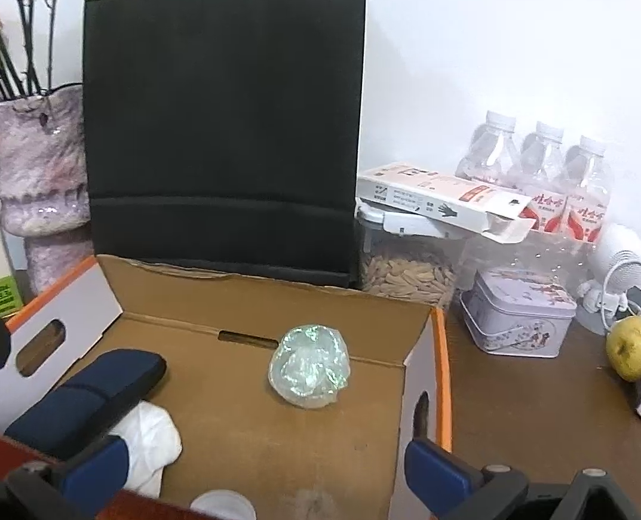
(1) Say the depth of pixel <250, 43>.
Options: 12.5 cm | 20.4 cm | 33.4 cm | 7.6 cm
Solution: 33.4 cm
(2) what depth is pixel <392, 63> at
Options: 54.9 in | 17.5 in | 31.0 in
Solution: 17.5 in
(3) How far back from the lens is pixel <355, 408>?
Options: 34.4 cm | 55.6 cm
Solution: 34.4 cm
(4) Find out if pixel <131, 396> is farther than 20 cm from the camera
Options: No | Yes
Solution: Yes
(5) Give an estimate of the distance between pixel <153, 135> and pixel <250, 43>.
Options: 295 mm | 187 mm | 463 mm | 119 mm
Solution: 119 mm
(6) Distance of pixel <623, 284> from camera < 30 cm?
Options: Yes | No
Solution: No
